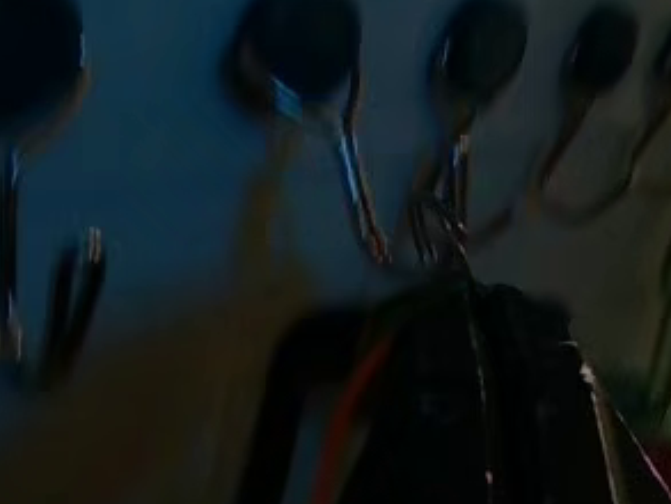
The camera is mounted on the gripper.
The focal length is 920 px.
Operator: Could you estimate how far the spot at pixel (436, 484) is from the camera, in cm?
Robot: Relative to the camera, the spot at pixel (436, 484) sits at a depth of 7.6 cm.
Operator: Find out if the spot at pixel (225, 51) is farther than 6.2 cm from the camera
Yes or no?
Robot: Yes
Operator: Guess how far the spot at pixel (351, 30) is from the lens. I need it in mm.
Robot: Seen from the camera, the spot at pixel (351, 30) lies at a depth of 129 mm.
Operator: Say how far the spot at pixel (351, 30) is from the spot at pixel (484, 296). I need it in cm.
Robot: The actual distance between the spot at pixel (351, 30) and the spot at pixel (484, 296) is close to 4.8 cm.
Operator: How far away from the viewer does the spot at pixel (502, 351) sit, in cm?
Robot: The spot at pixel (502, 351) is at a depth of 9.1 cm.
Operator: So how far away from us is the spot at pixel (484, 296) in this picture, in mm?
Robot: The spot at pixel (484, 296) has a depth from the camera of 101 mm.
